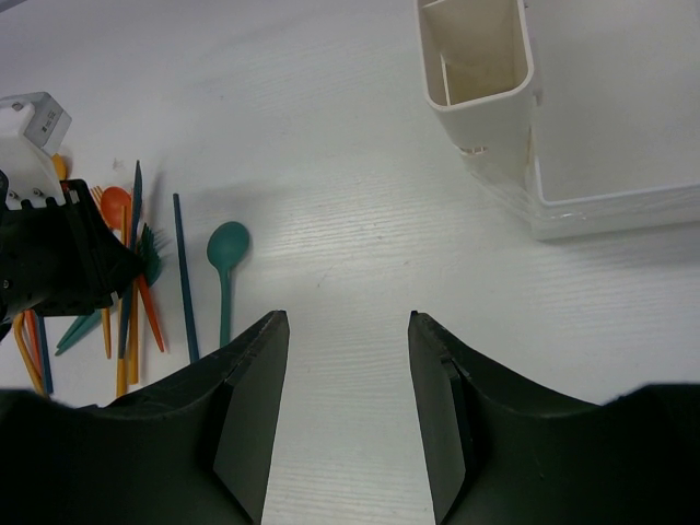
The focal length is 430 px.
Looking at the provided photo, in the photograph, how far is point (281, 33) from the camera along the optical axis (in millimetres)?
397

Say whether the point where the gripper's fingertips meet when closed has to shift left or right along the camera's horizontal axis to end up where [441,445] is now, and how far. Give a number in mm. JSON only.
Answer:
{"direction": "right", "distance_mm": 21}

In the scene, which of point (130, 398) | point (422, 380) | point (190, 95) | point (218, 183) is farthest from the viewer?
point (190, 95)

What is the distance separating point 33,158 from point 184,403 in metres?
0.278

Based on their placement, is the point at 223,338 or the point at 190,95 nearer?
the point at 223,338

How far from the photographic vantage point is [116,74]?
47.1cm

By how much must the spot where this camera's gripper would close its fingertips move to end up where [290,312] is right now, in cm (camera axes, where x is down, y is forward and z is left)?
(2.2, 20.8, 4.6)

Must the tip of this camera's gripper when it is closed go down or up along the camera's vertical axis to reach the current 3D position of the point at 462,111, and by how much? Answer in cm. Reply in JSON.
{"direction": "up", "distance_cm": 8.5}

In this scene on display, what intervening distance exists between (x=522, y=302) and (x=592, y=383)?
66mm

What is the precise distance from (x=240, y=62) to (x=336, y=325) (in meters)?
0.267

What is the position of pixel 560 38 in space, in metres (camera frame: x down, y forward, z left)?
(-0.158, 0.303, -0.152)

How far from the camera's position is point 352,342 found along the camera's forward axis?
0.334 metres

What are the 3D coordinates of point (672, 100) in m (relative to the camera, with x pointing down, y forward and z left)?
(-0.103, 0.273, -0.209)

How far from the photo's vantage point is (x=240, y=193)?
1.283 feet

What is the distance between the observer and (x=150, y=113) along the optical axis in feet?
1.460

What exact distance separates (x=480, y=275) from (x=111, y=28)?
1.602ft

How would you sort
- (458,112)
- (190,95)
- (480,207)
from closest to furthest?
(458,112)
(480,207)
(190,95)

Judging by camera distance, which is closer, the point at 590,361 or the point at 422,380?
the point at 422,380

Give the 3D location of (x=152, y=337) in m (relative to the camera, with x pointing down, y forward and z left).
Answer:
(0.073, 0.406, 0.184)

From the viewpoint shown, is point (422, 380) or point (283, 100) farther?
point (283, 100)

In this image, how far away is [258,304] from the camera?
14.53 inches

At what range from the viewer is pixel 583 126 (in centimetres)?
29.1

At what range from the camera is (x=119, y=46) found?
1.559ft

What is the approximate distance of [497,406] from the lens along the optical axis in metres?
0.065

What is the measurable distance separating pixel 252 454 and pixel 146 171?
0.409m

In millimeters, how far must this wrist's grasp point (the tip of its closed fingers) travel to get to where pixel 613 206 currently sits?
156

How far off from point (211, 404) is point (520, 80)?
0.686 ft
